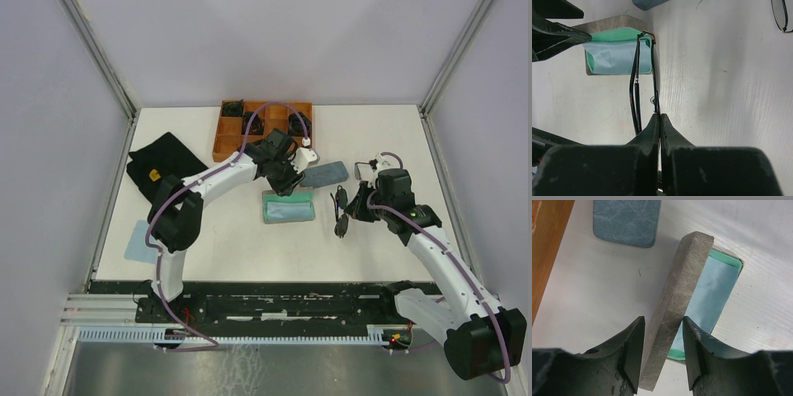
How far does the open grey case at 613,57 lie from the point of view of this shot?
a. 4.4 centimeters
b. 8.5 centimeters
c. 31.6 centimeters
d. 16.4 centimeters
c

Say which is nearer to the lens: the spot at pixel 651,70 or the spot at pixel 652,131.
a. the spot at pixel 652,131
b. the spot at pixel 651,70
a

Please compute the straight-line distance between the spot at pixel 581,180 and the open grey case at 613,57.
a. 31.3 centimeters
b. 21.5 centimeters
a

